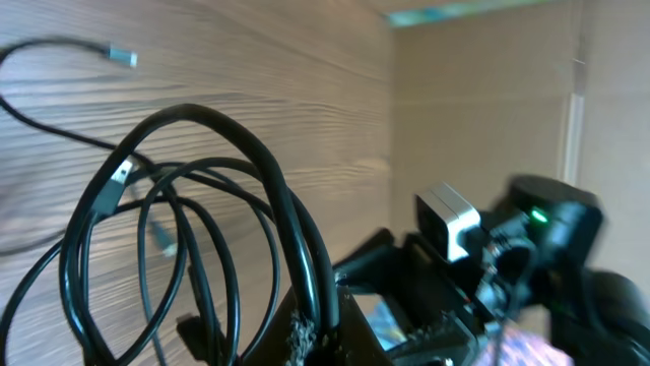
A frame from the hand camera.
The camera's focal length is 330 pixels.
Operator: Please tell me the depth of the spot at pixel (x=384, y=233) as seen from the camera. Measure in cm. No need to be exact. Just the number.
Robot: 28
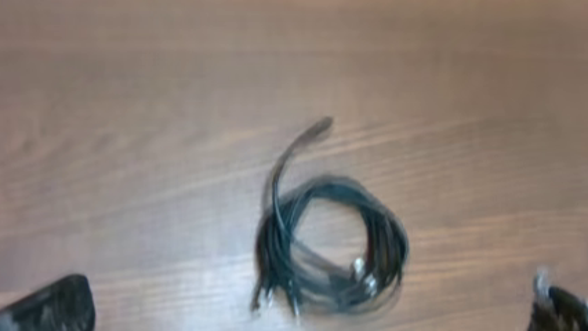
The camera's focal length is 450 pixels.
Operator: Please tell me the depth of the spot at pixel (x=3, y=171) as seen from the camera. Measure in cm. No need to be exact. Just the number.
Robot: 37
